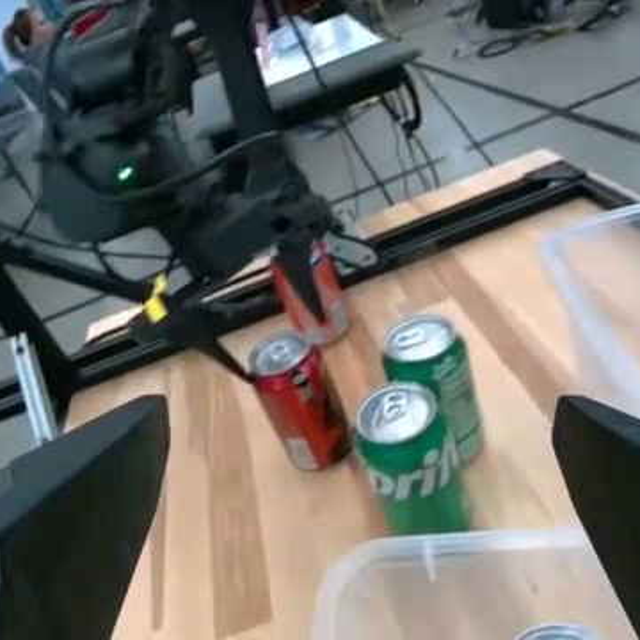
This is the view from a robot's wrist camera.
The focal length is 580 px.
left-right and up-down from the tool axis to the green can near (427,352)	7.8 cm right / 11.2 cm down.
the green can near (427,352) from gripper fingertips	32.2 cm.
